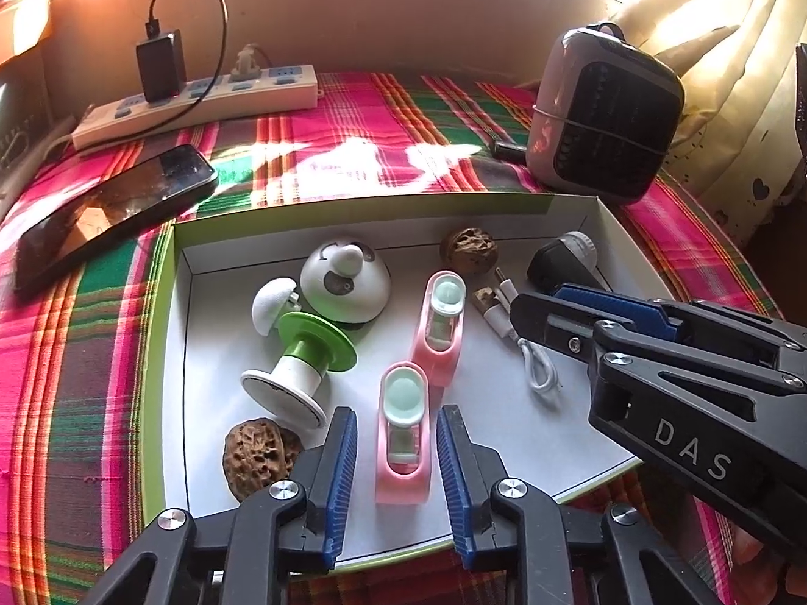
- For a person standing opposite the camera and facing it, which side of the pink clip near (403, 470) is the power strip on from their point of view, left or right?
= right
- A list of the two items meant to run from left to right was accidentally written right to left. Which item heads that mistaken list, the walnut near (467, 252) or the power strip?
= the walnut
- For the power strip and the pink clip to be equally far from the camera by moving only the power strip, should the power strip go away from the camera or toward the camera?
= toward the camera
